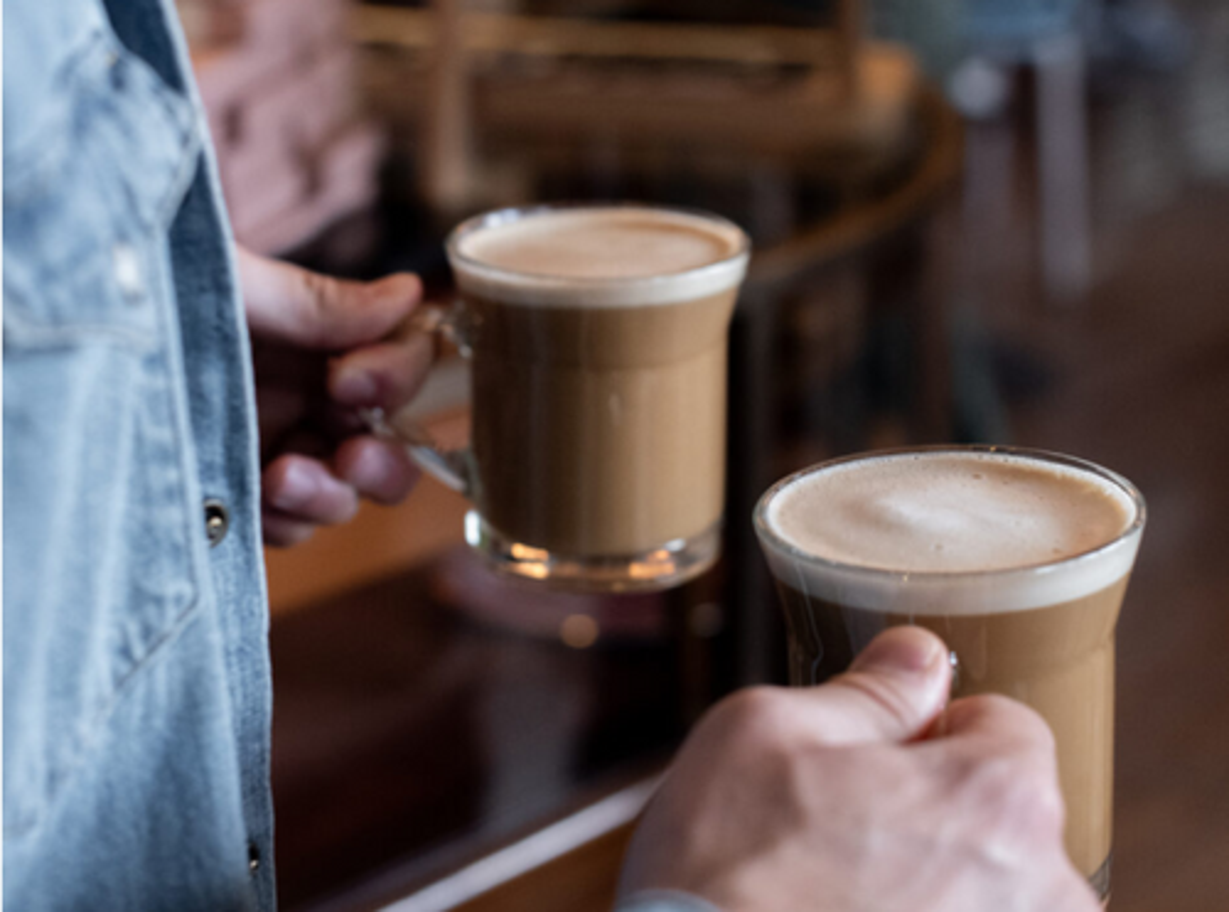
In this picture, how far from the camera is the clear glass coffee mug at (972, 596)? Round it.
50 centimetres
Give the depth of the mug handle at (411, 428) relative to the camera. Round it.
66 centimetres
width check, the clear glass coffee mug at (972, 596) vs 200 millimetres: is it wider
no
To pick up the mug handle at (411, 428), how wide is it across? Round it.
3 centimetres
